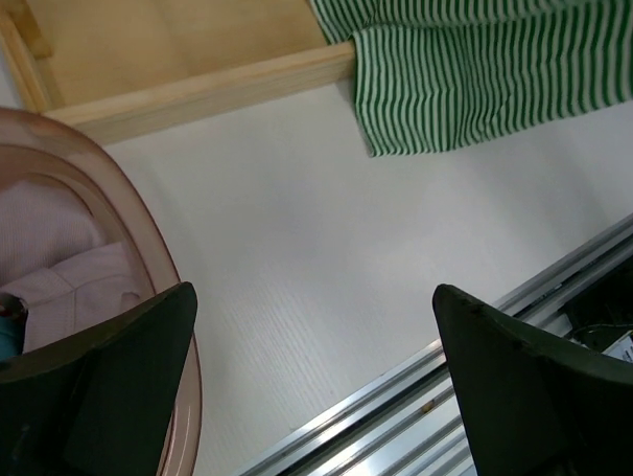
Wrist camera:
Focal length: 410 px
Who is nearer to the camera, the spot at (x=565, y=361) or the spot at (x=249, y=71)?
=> The spot at (x=565, y=361)
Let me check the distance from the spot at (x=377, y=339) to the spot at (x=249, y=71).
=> ~11.5 inches
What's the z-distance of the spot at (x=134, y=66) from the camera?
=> ~16.0 inches
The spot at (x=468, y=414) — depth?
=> ~4.6 inches
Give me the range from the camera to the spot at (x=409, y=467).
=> ~15.6 inches
